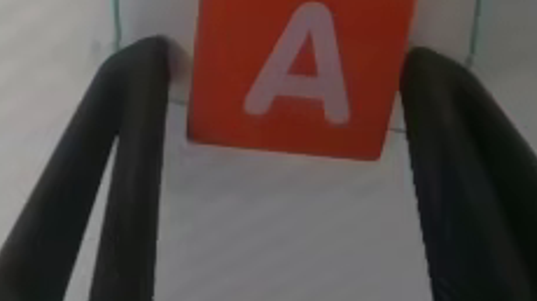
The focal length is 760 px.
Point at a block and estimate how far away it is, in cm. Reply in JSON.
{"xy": [307, 3], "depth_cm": 10.5}
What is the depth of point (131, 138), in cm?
10.2
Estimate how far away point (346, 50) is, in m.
0.107
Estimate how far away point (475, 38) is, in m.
0.122
